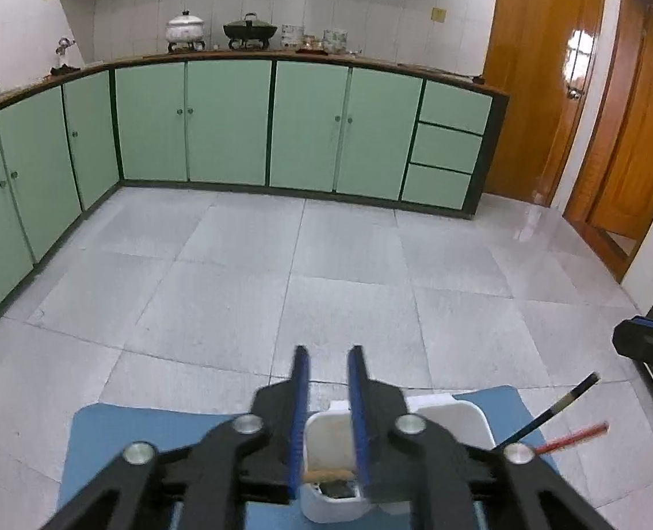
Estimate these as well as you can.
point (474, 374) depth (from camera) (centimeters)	107.9
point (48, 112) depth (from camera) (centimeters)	109.1
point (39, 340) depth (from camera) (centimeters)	93.5
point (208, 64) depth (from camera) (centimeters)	150.5
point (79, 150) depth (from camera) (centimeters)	139.4
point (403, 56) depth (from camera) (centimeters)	190.4
